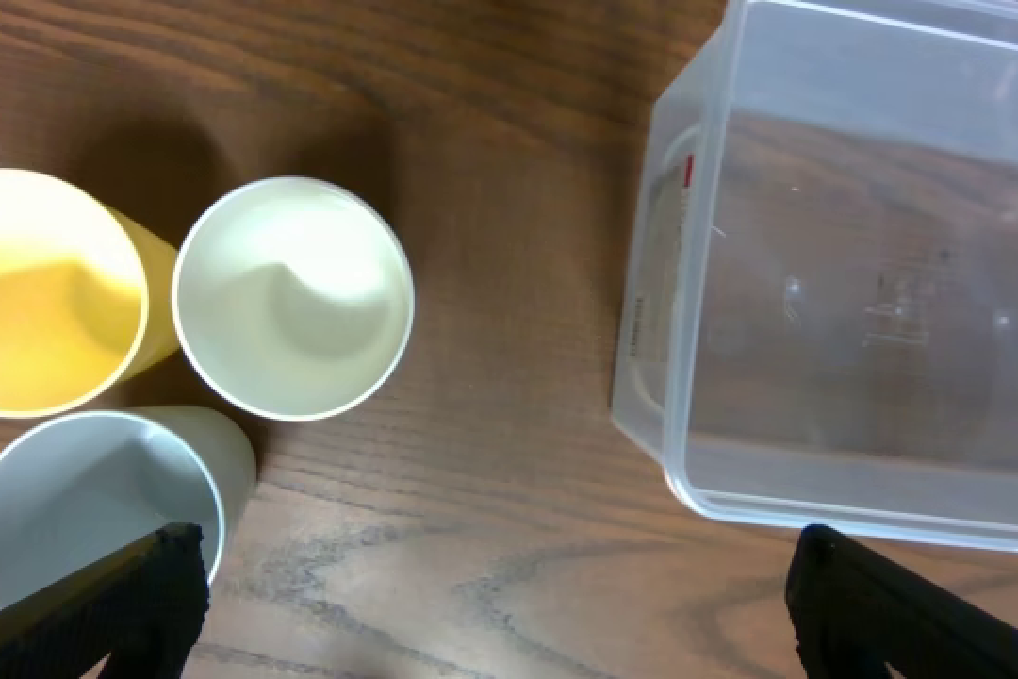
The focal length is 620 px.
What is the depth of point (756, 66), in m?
0.264
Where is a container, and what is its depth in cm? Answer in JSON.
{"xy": [851, 366], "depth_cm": 31.1}
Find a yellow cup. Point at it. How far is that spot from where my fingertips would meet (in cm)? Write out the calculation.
Where the fingertips would meet: at (483, 557), depth ≈ 9.5 cm
Yellow cup: at (25, 274), depth ≈ 23.5 cm
Ahead = object depth - fingertip depth = 23.5 - 9.5 = 14.0 cm
Right of the fingertips ≈ -17.9 cm
Down from the fingertips ≈ -5.9 cm
Total distance = sqrt(ahead^2 + right^2 + down^2) = sqrt(14.0^2 + (-17.9)^2 + (-5.9)^2) = 23.5 cm
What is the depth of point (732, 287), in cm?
30.2
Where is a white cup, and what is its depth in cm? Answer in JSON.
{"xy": [114, 472], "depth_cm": 25.5}
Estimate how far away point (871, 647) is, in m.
0.074
